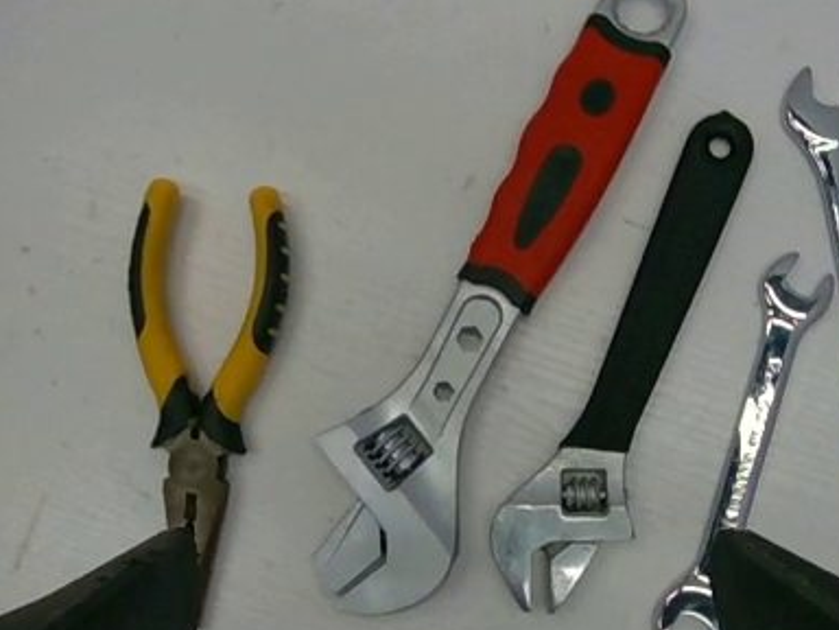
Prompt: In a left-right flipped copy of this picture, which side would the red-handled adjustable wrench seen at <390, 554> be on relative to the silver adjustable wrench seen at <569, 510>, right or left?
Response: right

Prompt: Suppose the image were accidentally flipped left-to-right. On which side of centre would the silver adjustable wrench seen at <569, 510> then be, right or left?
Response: left

